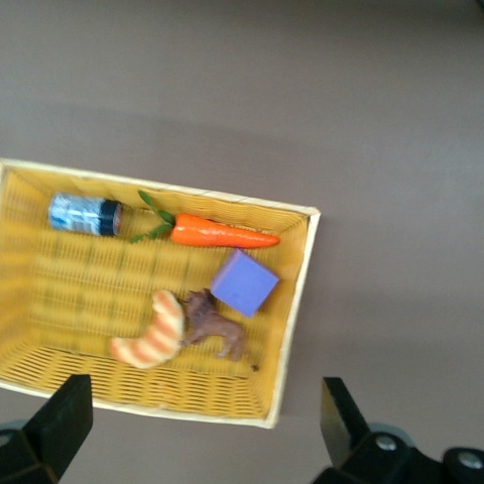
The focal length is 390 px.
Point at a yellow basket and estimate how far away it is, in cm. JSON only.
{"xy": [63, 291], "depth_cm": 53.9}
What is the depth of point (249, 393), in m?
0.529
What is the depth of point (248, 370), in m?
0.556
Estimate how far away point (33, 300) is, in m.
0.539
